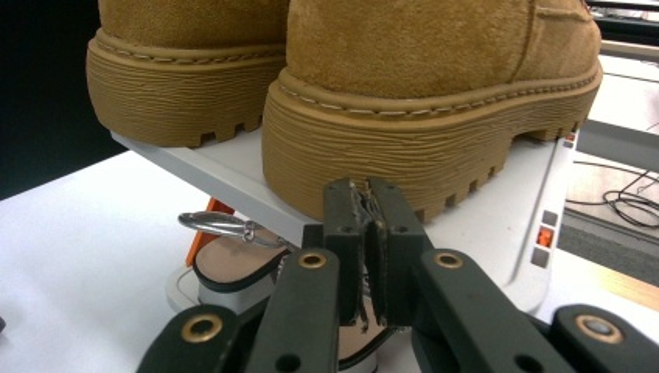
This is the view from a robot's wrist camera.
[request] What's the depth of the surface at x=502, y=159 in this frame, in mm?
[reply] 154 millimetres.
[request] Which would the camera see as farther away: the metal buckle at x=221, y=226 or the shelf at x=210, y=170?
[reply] The metal buckle.
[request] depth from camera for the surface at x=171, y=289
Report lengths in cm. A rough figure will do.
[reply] 29 centimetres.
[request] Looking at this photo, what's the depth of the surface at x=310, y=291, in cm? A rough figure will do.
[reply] 6 centimetres.
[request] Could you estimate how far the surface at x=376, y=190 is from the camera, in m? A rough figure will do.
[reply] 0.09 metres.
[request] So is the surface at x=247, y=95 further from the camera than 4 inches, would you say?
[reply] Yes.
